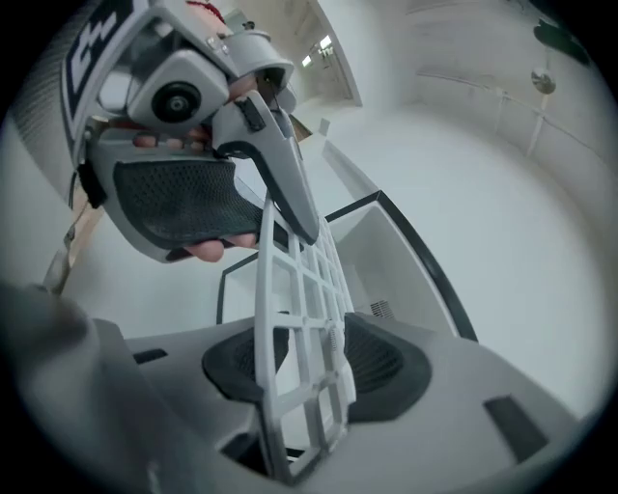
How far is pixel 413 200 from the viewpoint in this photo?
81.0 centimetres

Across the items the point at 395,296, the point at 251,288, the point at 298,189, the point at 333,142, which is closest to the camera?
the point at 298,189

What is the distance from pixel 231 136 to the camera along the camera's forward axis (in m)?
0.070

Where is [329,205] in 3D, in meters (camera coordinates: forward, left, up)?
(1.265, -0.143, 0.313)

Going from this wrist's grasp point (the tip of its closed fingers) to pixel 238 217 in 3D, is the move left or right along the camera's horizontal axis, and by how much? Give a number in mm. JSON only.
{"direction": "left", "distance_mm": 44}

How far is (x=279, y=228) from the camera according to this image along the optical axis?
3.67 inches

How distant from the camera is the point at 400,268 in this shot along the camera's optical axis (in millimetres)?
272

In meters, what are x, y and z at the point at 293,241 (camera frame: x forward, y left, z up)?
(0.098, 0.014, 0.000)

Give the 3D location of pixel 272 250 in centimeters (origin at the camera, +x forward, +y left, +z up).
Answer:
(9.0, 2.6, -0.6)

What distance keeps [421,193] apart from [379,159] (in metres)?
0.534

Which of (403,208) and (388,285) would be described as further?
(403,208)

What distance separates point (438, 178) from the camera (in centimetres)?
78.2

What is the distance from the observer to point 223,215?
3.35 inches

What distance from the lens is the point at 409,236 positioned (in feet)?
0.679

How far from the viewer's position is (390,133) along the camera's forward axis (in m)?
1.260

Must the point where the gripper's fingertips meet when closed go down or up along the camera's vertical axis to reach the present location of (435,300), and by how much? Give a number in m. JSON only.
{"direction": "down", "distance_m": 0.026}

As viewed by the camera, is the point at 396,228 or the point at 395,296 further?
the point at 395,296

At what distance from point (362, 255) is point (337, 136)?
77.24 inches

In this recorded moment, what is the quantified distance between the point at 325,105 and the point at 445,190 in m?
2.842

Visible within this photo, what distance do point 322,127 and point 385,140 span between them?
1.035 m

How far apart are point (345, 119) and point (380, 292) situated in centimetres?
216.1

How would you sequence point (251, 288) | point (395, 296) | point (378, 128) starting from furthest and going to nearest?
point (378, 128)
point (251, 288)
point (395, 296)

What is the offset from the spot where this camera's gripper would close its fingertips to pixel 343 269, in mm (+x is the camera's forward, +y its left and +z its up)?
(342, -101, -37)

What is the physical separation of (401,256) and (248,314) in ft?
1.297

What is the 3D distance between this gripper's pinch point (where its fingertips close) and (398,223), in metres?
0.211

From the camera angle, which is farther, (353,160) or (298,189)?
(353,160)

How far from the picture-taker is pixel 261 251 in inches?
3.39
